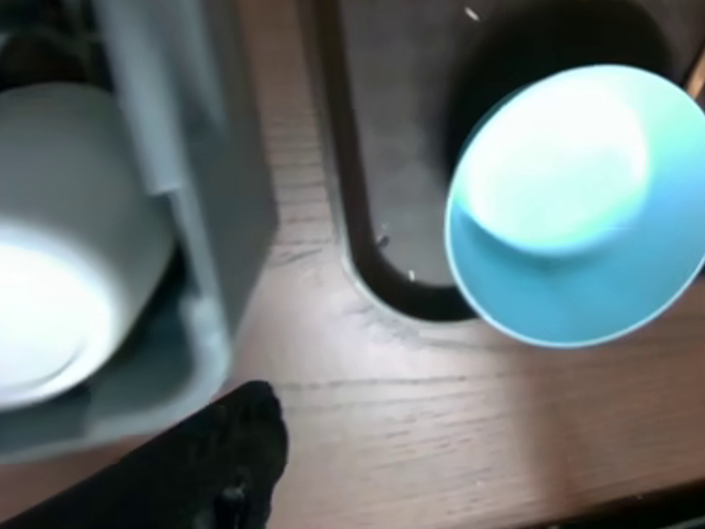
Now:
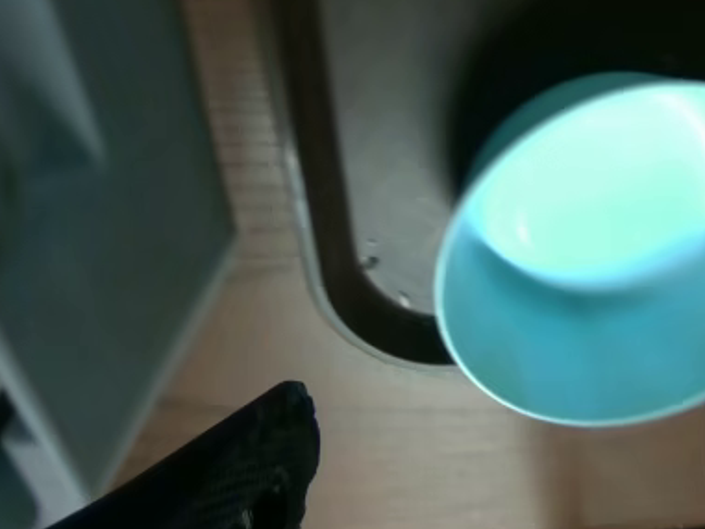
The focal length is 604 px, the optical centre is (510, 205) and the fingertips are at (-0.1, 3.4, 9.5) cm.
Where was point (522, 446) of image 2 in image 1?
[517, 410]
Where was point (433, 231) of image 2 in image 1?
[434, 212]
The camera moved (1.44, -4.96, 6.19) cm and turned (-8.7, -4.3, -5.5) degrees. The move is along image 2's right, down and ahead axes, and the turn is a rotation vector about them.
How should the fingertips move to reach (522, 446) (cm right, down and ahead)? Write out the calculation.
Match in image 1: (517, 410)
Lens distortion: small
With the camera's turn undone = (517, 410) rotated by (8.7, 4.3, 5.5) degrees = (547, 314)
Shift in y = 314 - 446 = -132 px
Pixels from centre = 314 - 205 = 109 px
Depth = (focal length · move down - pixels from centre · move ahead) / shift = (604 · (-4.96) - 109 · 6.19) / (-132) = (-2995.84 - 674.71) / (-132) = -3670.55 / (-132) = 27.8 cm
Right of the camera = (x - centre x) · depth / focal length = (522 - 510) · 27.8 / 604 = 0.6 cm
Down from the camera = (y - centre y) · depth / focal length = (446 - 205) · 27.8 / 604 = 11.1 cm
Offset = (right, down, depth) - fingertips = (0.6, 11.1, 27.8) - (-0.1, 3.4, 9.5) = (0.7, 7.7, 18.3) cm
Would closing now pinch that exact spot? no
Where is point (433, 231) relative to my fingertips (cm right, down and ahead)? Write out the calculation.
Match in image 1: (434, 212)
Lens distortion: small
With the camera's turn undone = (434, 212) rotated by (8.7, 4.3, 5.5) degrees = (483, 115)
Shift in y = 115 - 231 = -116 px
Pixels from centre = 115 - 205 = -90 px
Depth = (focal length · move down - pixels from centre · move ahead) / shift = (604 · (-4.96) - (-90) · 6.19) / (-116) = (-2995.84 - (-557.1)) / (-116) = -2438.74 / (-116) = 21.0 cm
Right of the camera = (x - centre x) · depth / focal length = (433 - 510) · 21.0 / 604 = -2.7 cm
Down from the camera = (y - centre y) · depth / focal length = (231 - 205) · 21.0 / 604 = 0.9 cm
Offset = (right, down, depth) - fingertips = (-2.7, 0.9, 21.0) - (-0.1, 3.4, 9.5) = (-2.6, -2.5, 11.5) cm
Would closing now pinch that exact spot? no
